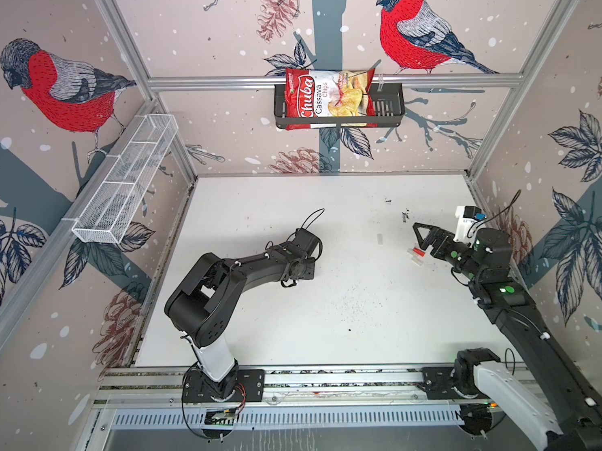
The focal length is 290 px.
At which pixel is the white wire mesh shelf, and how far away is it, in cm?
(122, 189), 77.0 cm
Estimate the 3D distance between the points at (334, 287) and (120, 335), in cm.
62.5
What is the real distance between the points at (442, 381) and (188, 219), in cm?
96.7
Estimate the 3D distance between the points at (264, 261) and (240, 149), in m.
0.692
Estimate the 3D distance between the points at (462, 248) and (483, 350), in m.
0.244
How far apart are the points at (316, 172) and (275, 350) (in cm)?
71.4
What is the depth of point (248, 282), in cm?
53.3
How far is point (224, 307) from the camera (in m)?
0.471
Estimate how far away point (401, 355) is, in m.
0.804
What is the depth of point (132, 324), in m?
0.890
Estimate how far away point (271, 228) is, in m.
1.070
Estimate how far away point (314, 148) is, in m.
1.192
